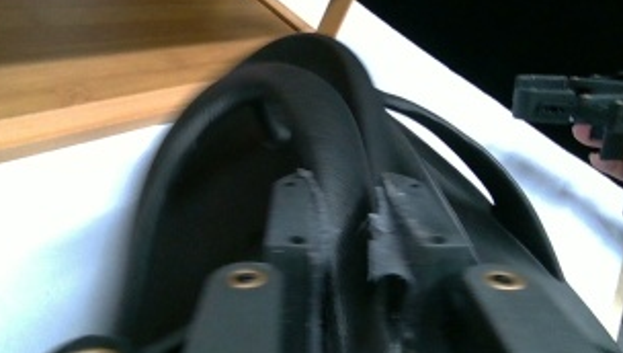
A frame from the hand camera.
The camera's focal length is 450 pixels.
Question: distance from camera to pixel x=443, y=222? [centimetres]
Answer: 8.6 centimetres

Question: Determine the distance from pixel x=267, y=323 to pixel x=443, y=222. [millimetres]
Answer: 42 millimetres

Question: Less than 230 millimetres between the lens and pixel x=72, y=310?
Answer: yes

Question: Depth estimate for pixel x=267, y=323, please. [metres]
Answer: 0.062 metres

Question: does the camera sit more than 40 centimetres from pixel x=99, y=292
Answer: no

